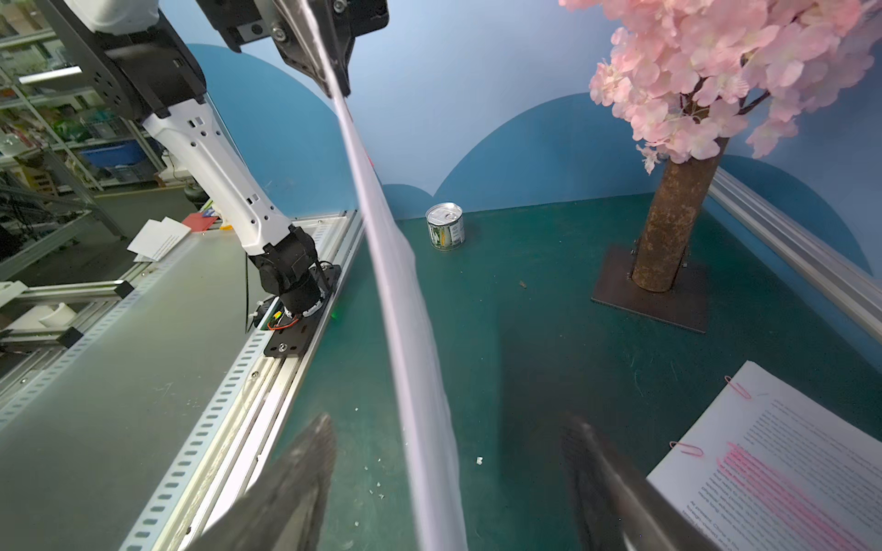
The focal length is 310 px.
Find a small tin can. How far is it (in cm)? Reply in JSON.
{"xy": [444, 231], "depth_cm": 63.0}
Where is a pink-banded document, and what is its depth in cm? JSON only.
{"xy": [773, 468], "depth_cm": 31.1}
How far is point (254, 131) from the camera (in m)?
0.729
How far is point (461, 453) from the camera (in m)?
0.366
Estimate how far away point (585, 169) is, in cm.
70.4
